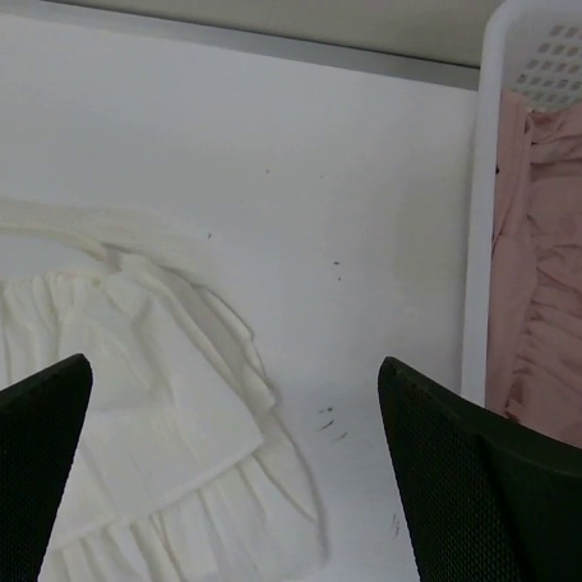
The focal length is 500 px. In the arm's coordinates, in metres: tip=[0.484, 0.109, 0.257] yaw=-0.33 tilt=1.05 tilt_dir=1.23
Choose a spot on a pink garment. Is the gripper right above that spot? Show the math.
Pink garment: at (568, 319)
Spot straight below the gripper: (241, 383)
Error right in the image ~ 0.216 m
Error up in the image ~ 0.040 m
Image right, in the arm's axes = (cos(yaw), sin(yaw)) = (cos(-0.33), sin(-0.33)) = (0.946, -0.324)
Image up, in the arm's axes = (-sin(yaw), cos(yaw)) = (0.324, 0.946)
Move = error right * image right + error up * image up = 0.216 * (0.946, -0.324) + 0.040 * (0.324, 0.946) = (0.217, -0.032) m
Target = tip + move = (0.484, 0.109) + (0.217, -0.032) = (0.701, 0.077) m
Length of the move = sqrt(0.217**2 + (-0.032)**2) = 0.219 m
Lined up (within 0.02 m)? 0.219 >= 0.02, so no
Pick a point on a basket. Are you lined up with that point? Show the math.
Basket: at (563, 54)
Spot straight below the gripper: (241, 383)
Error right in the image ~ 0.227 m
Error up in the image ~ 0.228 m
Image right, in the arm's axes = (cos(yaw), sin(yaw)) = (cos(-0.33), sin(-0.33)) = (0.946, -0.324)
Image up, in the arm's axes = (-sin(yaw), cos(yaw)) = (0.324, 0.946)
Move = error right * image right + error up * image up = 0.227 * (0.946, -0.324) + 0.228 * (0.324, 0.946) = (0.289, 0.142) m
Target = tip + move = (0.484, 0.109) + (0.289, 0.142) = (0.773, 0.251) m
Length of the move = sqrt(0.289**2 + 0.142**2) = 0.322 m
Lined up (within 0.02 m)? 0.322 >= 0.02, so no
